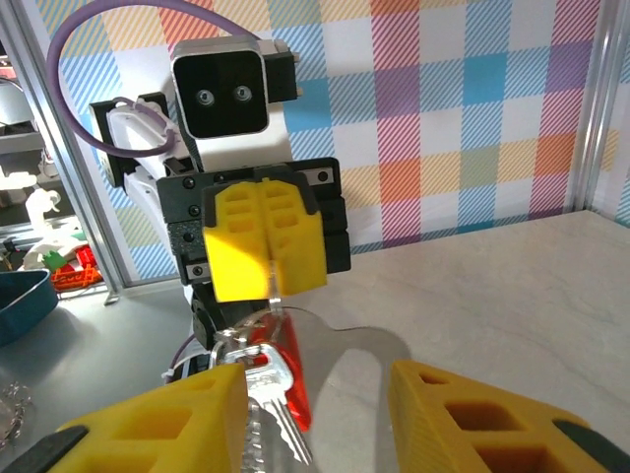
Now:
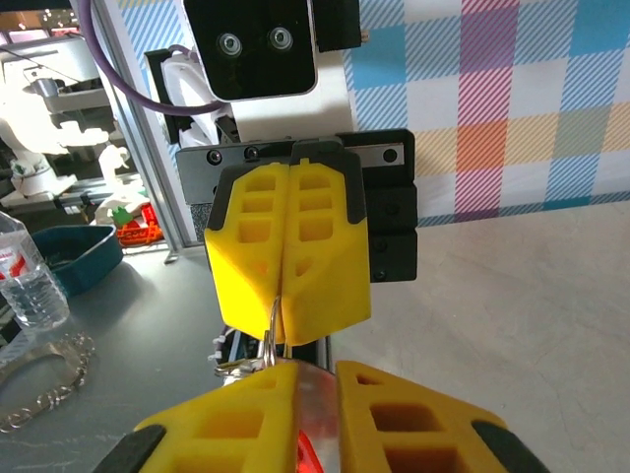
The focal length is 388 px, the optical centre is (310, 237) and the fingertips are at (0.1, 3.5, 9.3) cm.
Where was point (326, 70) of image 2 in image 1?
[272, 116]
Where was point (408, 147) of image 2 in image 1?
[335, 170]
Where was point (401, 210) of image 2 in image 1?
[334, 216]
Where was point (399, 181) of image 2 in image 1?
[331, 195]
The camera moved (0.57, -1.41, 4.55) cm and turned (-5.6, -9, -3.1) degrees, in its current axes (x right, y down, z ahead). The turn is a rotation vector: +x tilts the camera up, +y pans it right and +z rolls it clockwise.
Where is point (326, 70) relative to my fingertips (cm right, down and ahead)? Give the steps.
Match in image 1: (272, 116)
Lens distortion: too large to triangulate
Depth ~ 15.4 cm
Right of the camera = (x - centre x) * depth / focal length = (326 - 310) * 15.4 / 388 = 0.6 cm
Down from the camera = (y - centre y) * depth / focal length = (70 - 237) * 15.4 / 388 = -6.6 cm
Offset = (right, down, depth) - fingertips = (0.6, -6.6, 15.4) - (0.1, 3.5, 9.3) = (0.5, -10.1, 6.1) cm
Would the fingertips close on that exact spot? no
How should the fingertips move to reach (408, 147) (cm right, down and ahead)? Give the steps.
Match in image 1: (335, 170)
Lens distortion: too large to triangulate
Depth ~ 16.5 cm
Right of the camera = (x - centre x) * depth / focal length = (408 - 310) * 16.5 / 388 = 4.2 cm
Down from the camera = (y - centre y) * depth / focal length = (147 - 237) * 16.5 / 388 = -3.8 cm
Offset = (right, down, depth) - fingertips = (4.2, -3.8, 16.5) - (0.1, 3.5, 9.3) = (4.1, -7.3, 7.2) cm
Would the fingertips close on that exact spot? no
